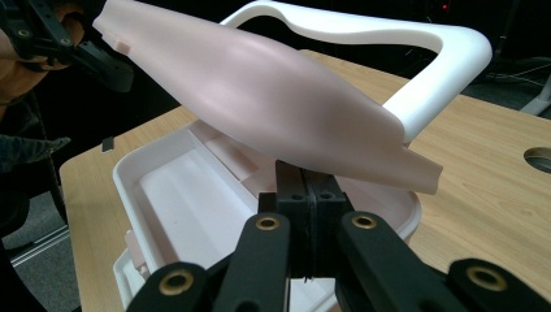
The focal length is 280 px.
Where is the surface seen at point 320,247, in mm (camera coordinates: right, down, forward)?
(13, 26, 81)

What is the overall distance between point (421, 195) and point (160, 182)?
0.946 feet

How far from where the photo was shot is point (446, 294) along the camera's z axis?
48mm

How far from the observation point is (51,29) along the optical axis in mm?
197

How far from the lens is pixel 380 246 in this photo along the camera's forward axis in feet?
0.20

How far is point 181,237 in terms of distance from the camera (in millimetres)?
213

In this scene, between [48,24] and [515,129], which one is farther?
[515,129]

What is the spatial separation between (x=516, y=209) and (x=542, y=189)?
0.05m

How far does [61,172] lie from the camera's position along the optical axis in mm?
476

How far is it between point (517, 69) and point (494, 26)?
13.02 inches

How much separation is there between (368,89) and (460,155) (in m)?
0.20

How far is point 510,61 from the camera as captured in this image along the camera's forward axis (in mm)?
1670

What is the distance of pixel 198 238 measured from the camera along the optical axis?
21.0 cm

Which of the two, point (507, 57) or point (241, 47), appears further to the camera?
point (507, 57)

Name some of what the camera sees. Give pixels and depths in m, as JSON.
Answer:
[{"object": "empty box", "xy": [169, 189], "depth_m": 0.253}]

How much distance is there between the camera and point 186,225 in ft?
0.72

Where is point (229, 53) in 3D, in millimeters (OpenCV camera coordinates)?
(-13, -29, 79)
